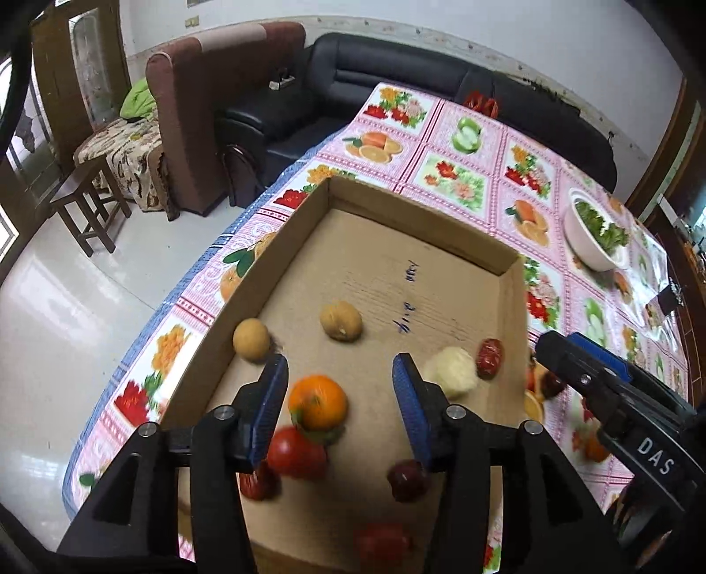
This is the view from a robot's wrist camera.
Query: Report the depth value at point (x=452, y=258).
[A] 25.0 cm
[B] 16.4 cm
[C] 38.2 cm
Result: [A]
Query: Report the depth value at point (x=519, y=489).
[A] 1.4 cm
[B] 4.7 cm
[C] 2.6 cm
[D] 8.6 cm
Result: [B]
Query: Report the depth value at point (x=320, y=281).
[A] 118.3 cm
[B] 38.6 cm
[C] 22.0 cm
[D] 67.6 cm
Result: [C]
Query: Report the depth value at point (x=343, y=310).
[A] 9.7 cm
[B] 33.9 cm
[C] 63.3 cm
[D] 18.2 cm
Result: [D]
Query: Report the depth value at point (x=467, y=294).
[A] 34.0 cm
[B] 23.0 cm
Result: [B]
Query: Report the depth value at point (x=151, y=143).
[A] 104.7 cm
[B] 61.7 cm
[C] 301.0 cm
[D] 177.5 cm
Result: [A]
